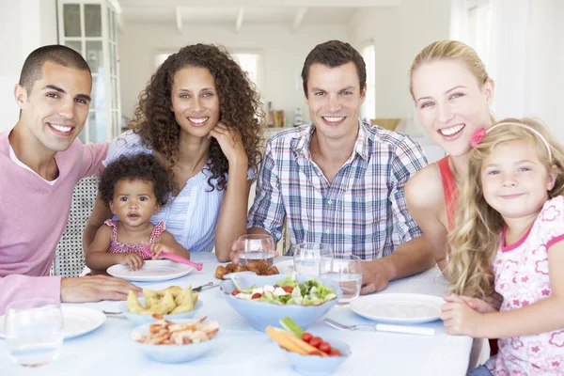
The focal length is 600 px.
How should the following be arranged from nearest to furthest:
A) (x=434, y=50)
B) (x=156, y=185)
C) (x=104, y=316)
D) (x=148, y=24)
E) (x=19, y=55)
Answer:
(x=104, y=316), (x=434, y=50), (x=156, y=185), (x=19, y=55), (x=148, y=24)

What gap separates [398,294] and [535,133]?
0.51m

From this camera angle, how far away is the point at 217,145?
234 centimetres

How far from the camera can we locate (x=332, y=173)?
7.57 feet

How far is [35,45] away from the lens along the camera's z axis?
5.10 meters

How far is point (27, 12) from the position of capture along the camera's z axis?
5109 millimetres

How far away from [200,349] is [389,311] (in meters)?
0.50

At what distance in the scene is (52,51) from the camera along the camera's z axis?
191 cm

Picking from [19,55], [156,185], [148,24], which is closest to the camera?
[156,185]

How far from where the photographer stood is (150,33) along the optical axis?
37.2ft

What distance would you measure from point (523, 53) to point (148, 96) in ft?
9.87

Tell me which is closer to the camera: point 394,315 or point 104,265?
point 394,315

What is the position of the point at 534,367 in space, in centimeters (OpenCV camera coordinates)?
(59, 42, 140)

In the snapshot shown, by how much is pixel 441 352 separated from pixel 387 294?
1.11 ft

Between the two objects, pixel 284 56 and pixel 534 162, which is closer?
pixel 534 162

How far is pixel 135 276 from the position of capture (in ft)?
5.49

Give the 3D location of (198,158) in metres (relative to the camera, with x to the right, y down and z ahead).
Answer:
(-0.32, -0.12, 2.34)

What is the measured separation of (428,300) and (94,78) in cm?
568

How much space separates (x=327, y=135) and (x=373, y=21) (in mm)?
7379

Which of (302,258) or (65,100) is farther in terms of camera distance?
(65,100)

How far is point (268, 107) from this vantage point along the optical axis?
11.7 metres

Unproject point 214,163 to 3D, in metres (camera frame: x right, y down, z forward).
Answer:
(-0.26, -0.10, 2.31)

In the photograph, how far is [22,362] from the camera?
102cm
